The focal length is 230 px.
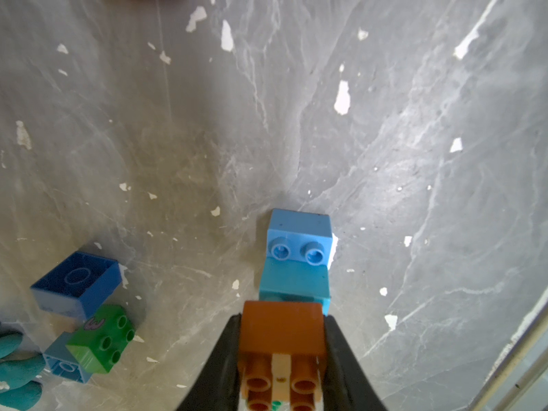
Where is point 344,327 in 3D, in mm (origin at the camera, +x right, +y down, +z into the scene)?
(50, 81, 164)

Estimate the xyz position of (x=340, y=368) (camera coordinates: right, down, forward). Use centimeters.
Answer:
(2.0, 4.4, 6.8)

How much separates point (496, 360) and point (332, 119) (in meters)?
0.195

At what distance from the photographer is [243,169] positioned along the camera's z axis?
119 millimetres

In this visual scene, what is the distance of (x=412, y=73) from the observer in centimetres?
9.0

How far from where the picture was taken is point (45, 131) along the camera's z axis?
12.5cm

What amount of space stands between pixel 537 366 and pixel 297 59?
0.778ft

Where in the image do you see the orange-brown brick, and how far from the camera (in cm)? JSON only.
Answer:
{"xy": [281, 334], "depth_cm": 8.1}

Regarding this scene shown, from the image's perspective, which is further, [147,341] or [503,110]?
[147,341]

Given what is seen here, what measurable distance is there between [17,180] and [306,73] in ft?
0.603

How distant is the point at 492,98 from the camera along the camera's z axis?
0.296 feet

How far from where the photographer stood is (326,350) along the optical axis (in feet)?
0.255

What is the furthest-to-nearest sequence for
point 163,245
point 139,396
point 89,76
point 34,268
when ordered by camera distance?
point 139,396, point 34,268, point 163,245, point 89,76

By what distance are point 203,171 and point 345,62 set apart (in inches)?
3.23

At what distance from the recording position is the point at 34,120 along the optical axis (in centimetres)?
12.3

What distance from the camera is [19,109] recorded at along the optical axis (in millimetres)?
121

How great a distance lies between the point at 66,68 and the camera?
0.353 ft

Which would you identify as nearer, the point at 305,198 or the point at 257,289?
the point at 305,198
